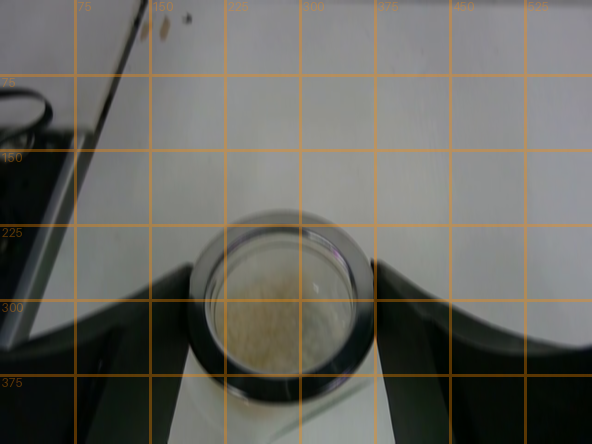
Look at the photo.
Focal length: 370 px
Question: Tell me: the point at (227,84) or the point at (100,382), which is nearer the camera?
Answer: point at (100,382)

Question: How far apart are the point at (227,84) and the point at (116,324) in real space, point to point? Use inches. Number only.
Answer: 10.6

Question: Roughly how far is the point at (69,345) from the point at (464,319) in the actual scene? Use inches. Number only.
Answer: 3.4

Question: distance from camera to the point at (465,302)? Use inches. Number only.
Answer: 9.0

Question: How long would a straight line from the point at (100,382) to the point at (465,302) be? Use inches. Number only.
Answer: 8.4

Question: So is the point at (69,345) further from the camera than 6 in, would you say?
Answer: no

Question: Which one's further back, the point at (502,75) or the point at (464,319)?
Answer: point at (502,75)

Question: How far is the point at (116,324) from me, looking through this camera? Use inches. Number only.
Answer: 3.4

